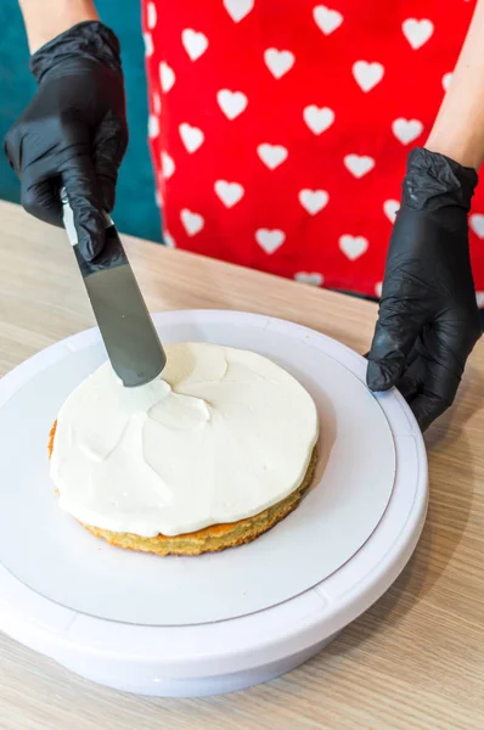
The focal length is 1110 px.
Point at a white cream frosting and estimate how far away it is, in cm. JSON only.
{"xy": [183, 443], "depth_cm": 67.8}
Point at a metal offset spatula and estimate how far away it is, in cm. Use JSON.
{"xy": [119, 308], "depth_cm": 72.5}
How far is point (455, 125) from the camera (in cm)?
84.8
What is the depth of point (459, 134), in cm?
84.6
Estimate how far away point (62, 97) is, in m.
0.860
